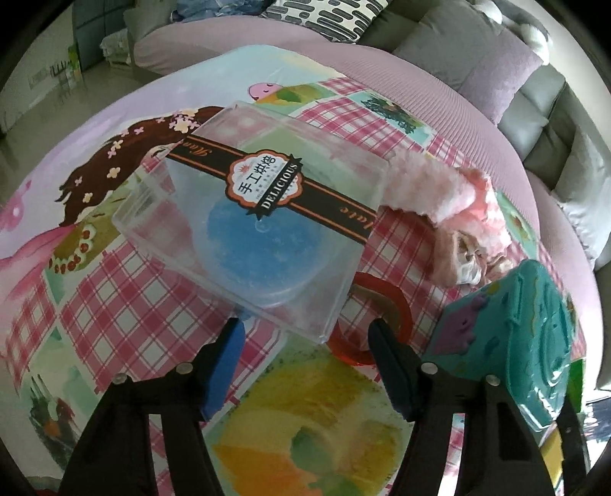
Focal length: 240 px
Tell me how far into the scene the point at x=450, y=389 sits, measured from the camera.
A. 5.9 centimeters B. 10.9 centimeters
A
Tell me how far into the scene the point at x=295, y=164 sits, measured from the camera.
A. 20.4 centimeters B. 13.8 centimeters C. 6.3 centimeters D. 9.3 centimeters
D
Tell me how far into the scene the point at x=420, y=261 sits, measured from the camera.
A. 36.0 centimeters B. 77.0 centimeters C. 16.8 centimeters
C
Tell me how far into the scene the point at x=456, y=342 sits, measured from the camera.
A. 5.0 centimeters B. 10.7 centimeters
B
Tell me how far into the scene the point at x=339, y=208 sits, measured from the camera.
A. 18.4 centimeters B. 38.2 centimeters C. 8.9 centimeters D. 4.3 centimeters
C
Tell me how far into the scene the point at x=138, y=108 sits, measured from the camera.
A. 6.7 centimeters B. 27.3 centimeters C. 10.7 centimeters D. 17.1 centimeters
D
